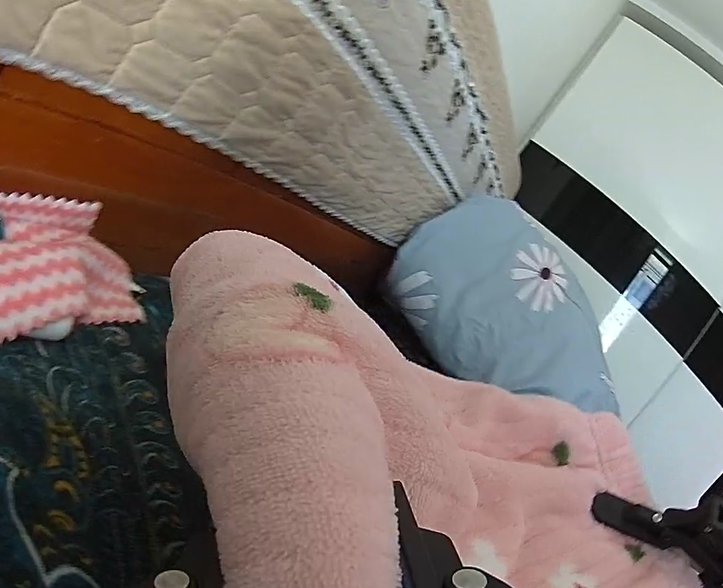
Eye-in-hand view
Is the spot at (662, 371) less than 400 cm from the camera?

Yes

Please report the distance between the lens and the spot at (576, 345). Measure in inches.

The spot at (576, 345) sits about 30.4 in away.

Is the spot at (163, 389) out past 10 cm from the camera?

Yes

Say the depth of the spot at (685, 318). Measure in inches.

It's roughly 62.5 in from the lens.

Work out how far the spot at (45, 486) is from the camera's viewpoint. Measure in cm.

The depth is 14.8 cm.

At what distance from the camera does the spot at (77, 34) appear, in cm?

About 20.8 cm from the camera.

